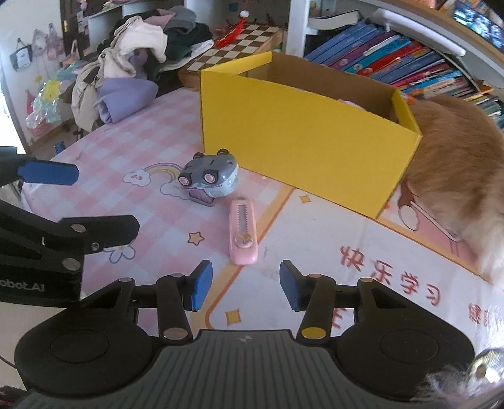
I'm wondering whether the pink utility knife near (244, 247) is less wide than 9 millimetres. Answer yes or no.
No.
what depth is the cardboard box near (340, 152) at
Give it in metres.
Depth: 0.214 metres.
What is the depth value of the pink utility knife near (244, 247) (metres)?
Looks like 0.195 metres.
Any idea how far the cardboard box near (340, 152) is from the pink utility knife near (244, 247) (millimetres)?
~130 millimetres
